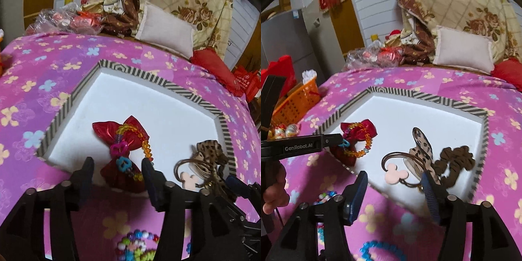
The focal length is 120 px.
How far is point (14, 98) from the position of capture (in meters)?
0.165

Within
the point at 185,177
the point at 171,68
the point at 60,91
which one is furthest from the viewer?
the point at 171,68

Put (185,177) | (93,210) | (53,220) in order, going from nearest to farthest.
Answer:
(53,220) → (93,210) → (185,177)

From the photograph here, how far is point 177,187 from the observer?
0.251ft

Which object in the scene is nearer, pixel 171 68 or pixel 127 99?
pixel 127 99

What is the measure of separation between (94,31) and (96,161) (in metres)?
0.632

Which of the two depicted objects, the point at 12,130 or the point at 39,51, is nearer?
the point at 12,130

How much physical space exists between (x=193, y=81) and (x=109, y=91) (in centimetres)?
32.4

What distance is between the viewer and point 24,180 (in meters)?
0.110

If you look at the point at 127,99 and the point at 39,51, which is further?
the point at 39,51

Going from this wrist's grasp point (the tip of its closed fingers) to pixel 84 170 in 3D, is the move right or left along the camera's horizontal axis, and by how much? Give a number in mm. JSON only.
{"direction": "left", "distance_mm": 21}

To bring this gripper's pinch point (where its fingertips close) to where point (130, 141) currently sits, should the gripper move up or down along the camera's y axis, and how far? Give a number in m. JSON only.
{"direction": "up", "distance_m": 0.021}

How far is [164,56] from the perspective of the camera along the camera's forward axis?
41.7cm

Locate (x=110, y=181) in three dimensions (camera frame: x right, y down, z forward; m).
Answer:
(-0.022, 0.056, 0.128)

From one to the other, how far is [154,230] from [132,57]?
43.2 centimetres

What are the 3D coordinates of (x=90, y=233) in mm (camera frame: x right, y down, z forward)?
(-45, 126, 106)

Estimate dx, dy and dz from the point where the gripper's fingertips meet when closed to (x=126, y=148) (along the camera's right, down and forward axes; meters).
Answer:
(0.010, -0.014, 0.022)

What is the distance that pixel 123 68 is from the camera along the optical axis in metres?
0.241

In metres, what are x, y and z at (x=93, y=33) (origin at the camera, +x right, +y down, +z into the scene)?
(-0.166, -0.478, 0.450)

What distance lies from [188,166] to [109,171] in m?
0.139

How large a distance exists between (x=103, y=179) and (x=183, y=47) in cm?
84.5

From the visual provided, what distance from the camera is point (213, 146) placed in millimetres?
163

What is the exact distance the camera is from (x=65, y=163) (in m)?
0.142

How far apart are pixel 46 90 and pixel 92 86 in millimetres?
97

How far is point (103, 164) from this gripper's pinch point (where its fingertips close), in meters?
0.036

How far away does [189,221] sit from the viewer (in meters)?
0.141

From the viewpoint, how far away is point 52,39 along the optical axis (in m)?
0.338
